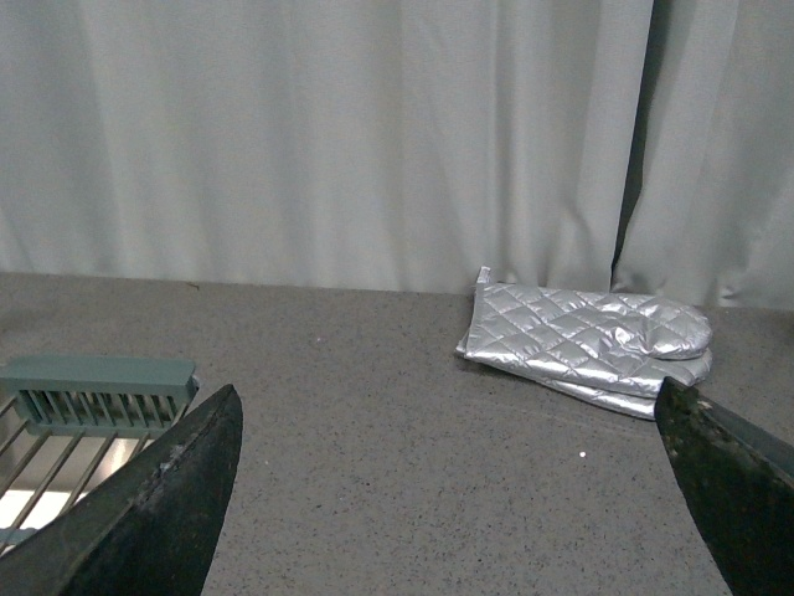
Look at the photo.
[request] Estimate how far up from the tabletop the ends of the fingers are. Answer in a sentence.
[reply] I'd estimate 0.272 m.
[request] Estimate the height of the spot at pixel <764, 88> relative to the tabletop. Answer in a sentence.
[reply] It's 0.264 m up.
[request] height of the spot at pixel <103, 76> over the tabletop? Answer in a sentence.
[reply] Its height is 0.251 m.
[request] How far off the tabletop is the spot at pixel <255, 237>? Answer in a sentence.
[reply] It's 0.067 m up.
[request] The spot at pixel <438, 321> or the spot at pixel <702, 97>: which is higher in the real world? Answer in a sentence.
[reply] It's the spot at pixel <702, 97>.
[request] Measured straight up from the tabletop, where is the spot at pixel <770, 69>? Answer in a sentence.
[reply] It's 0.282 m up.
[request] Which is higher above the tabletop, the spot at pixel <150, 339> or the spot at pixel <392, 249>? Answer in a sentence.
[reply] The spot at pixel <392, 249> is higher.
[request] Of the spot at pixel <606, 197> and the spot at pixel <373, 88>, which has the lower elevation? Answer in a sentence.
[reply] It's the spot at pixel <606, 197>.
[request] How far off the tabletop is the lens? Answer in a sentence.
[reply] It's 0.343 m up.
